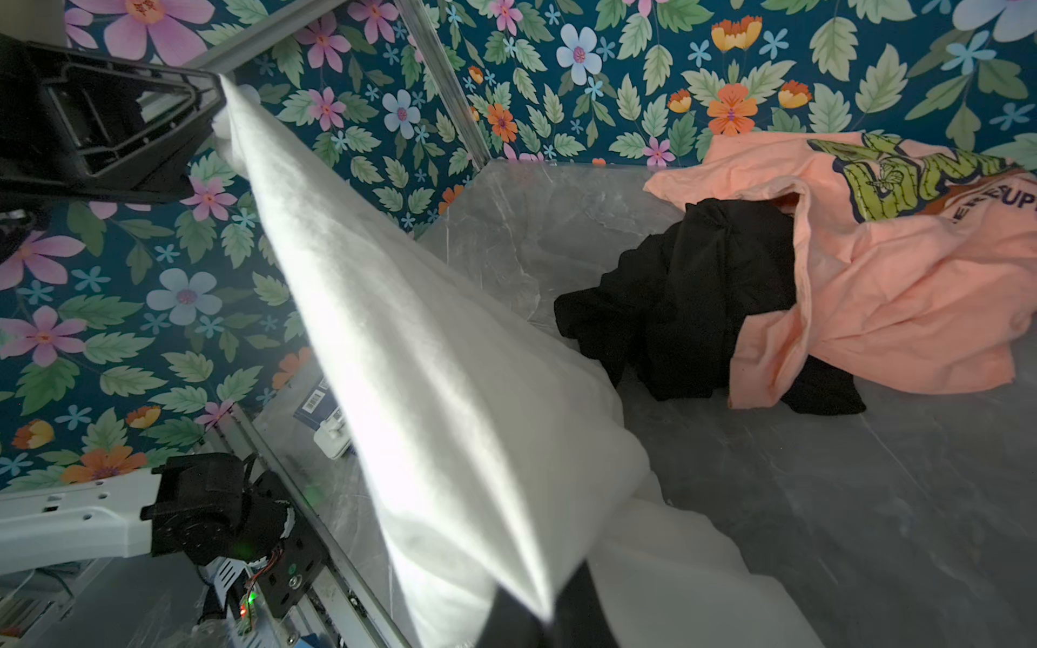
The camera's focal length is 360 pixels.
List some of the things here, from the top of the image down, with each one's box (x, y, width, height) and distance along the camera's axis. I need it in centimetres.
1. pink t-shirt: [645, 132, 392, 276]; 32.1 cm
2. black garment: [554, 199, 311, 216]; 34.5 cm
3. white plastic device: [313, 409, 38, 50]; 50.0 cm

